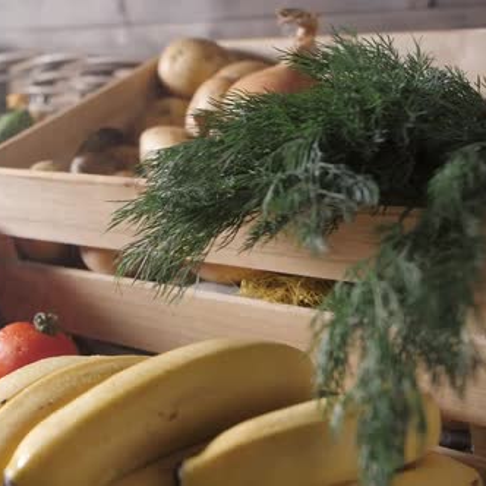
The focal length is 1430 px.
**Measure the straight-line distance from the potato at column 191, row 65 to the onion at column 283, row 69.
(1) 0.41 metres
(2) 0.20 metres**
2

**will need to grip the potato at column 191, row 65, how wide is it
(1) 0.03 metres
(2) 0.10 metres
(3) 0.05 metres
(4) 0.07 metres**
3

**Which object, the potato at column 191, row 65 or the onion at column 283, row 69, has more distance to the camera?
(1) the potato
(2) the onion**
1

